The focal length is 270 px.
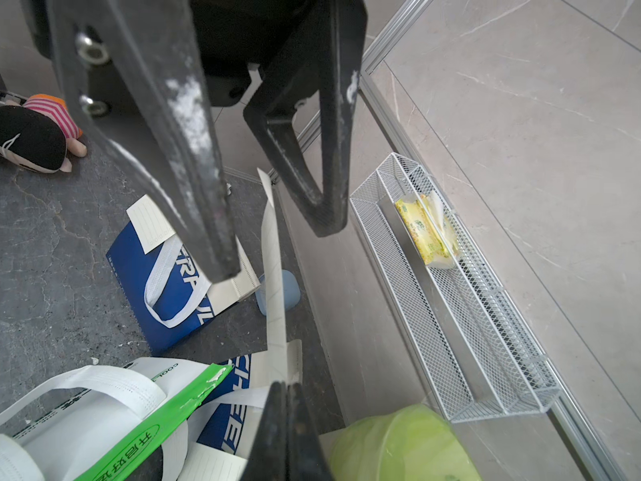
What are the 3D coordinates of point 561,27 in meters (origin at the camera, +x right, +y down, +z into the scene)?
(0.403, -0.336, 0.505)

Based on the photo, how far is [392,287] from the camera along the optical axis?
537mm

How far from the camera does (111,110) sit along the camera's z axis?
0.076 metres

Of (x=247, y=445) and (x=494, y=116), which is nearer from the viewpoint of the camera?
(x=247, y=445)

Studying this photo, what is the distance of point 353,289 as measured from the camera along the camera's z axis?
726mm

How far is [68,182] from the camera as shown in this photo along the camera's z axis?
46.6cm

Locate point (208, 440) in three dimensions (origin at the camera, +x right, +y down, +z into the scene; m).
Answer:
(-0.139, 0.230, 0.318)

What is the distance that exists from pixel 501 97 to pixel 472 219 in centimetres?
22.0

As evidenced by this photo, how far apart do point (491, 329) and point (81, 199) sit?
0.790 meters

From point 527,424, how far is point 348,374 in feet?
1.152

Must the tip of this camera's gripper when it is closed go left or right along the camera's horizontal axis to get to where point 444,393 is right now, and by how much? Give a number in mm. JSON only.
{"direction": "right", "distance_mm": 213}

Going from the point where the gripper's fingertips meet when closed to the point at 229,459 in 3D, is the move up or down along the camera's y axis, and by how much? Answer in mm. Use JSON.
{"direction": "down", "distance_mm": 156}

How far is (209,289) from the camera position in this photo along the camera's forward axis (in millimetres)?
355

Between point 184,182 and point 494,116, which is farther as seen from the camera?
point 494,116

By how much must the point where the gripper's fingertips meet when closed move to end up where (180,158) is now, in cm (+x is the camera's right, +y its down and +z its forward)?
(-2.3, -6.9, -3.5)

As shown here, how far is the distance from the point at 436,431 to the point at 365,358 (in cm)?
29.0

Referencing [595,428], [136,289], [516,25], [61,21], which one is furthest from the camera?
[516,25]

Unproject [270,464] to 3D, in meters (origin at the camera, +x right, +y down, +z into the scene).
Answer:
(-0.012, 0.047, 0.059)

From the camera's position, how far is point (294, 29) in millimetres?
104

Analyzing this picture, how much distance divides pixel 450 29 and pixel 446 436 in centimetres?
73.7

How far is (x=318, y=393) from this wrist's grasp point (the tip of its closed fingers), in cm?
61.8

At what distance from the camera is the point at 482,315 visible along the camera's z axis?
516 millimetres

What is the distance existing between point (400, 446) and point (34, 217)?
62.9cm

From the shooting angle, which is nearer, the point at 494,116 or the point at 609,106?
the point at 609,106

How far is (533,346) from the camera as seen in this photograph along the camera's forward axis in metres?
0.461

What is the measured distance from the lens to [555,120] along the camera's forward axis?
0.495 m

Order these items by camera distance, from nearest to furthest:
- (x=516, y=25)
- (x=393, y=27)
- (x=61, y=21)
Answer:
(x=61, y=21)
(x=516, y=25)
(x=393, y=27)
